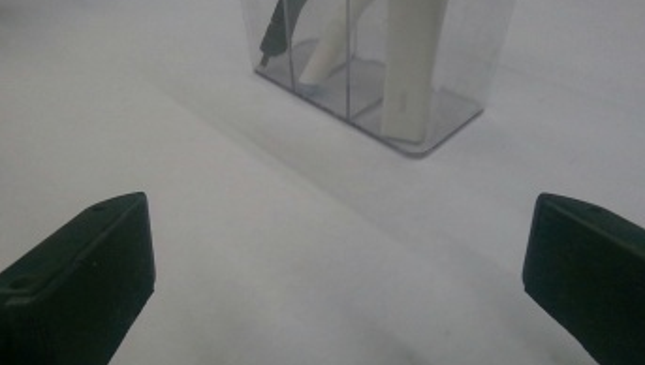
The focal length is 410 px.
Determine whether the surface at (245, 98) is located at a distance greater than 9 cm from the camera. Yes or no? yes
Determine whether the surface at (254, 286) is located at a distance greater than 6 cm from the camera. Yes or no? yes
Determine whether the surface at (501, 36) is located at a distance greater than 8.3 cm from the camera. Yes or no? yes
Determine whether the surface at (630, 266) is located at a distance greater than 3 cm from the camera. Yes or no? yes
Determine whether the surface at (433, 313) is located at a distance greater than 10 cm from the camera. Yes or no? yes
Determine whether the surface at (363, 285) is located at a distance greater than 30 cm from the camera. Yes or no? no
